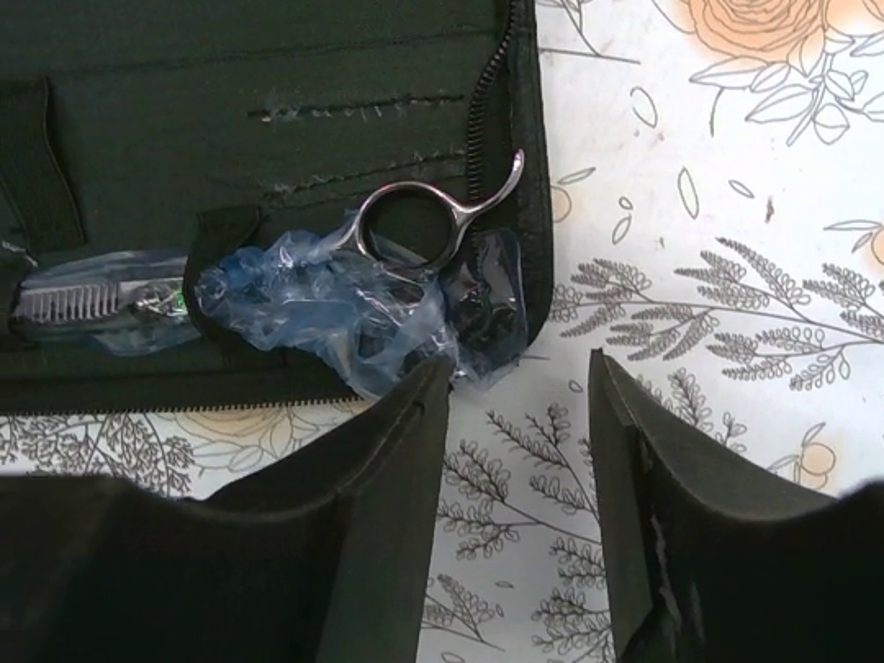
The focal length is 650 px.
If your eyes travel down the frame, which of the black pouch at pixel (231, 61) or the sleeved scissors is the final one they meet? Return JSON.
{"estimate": "the sleeved scissors"}
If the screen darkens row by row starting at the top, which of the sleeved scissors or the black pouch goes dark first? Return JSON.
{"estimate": "the black pouch"}
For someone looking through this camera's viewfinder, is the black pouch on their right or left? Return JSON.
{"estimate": "left"}
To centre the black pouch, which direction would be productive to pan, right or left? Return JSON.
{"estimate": "left"}
